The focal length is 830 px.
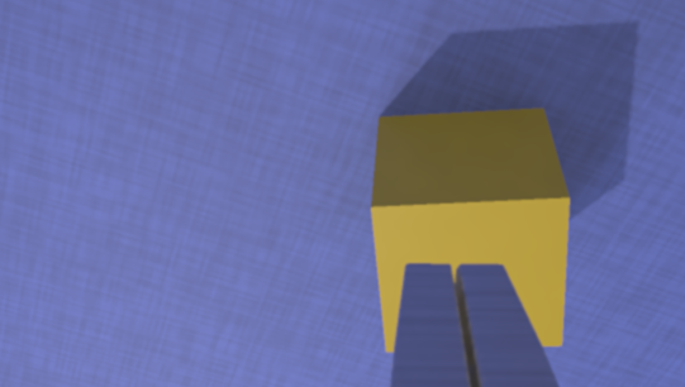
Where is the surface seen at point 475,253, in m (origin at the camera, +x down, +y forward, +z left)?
(0.013, 0.183, -0.030)

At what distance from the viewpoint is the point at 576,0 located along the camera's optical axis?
0.194m

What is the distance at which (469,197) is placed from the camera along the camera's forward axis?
178 mm

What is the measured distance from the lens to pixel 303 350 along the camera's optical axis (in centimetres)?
26.1

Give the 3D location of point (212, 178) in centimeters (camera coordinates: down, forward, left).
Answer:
(-0.4, 22.9, 3.6)

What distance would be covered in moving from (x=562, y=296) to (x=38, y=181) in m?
0.145

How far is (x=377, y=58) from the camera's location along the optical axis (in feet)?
0.675

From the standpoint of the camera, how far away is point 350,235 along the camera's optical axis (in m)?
0.236

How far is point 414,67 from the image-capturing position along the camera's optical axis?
8.12 inches

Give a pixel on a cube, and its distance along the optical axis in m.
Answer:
[472,206], 0.177 m

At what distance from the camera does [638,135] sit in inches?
8.33

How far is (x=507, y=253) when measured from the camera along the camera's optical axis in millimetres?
183
